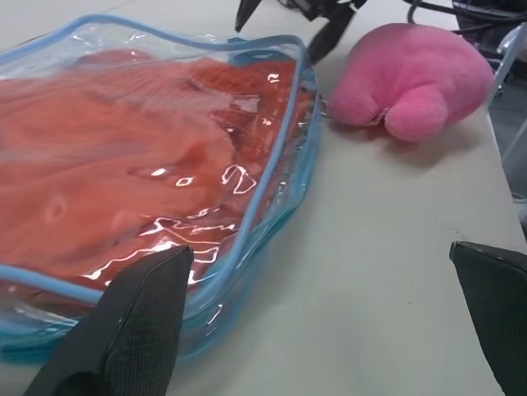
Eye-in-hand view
width check, the pink plush at 415,75 vs 0.2m: is it wider
1. Yes
2. No
-> 2. No
For this image, determine the depth of the pink plush at 415,75.
1. 0.244m
2. 0.115m
-> 1. 0.244m
